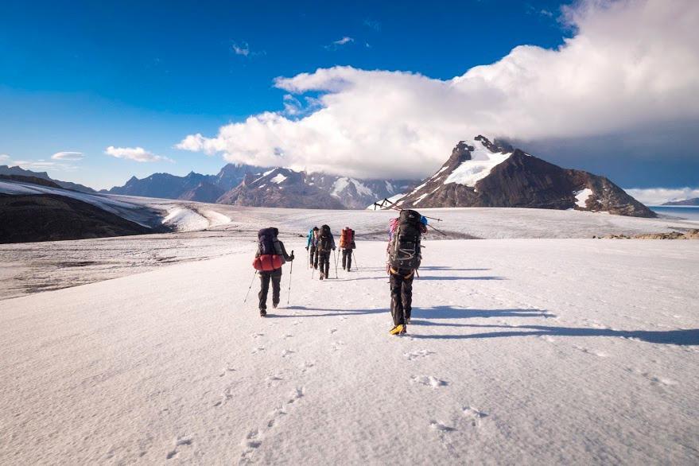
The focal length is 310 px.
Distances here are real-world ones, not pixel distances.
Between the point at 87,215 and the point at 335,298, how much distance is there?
229ft

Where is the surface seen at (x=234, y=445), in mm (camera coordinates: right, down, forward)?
(-1207, 2227, 3240)

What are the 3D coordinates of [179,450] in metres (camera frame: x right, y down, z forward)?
(-1.76, 2.25, 3.20)

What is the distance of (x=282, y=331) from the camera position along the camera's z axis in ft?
22.4

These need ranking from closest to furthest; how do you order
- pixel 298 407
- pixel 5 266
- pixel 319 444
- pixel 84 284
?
pixel 319 444, pixel 298 407, pixel 84 284, pixel 5 266

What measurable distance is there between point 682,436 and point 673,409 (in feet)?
2.10

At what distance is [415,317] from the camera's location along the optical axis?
7664 mm

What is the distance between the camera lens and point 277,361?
525 cm

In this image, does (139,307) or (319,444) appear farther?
(139,307)

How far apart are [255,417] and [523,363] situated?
165 inches

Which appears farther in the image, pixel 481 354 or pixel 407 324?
pixel 407 324

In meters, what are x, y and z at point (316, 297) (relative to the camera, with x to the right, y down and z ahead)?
(-1.06, 2.08, 10.05)

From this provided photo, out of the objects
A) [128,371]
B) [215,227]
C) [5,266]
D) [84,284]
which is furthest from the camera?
[215,227]

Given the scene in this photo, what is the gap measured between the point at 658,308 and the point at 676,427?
21.0 feet

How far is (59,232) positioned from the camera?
48781 millimetres

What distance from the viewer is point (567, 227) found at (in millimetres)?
51812

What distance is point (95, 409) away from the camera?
3.98 m

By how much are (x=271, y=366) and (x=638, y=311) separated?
907 centimetres

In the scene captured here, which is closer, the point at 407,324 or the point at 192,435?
the point at 192,435

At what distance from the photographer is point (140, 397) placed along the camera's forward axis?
4.21 metres

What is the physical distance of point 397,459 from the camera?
9.97ft

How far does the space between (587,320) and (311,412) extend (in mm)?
6836

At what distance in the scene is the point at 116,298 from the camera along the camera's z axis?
10844mm
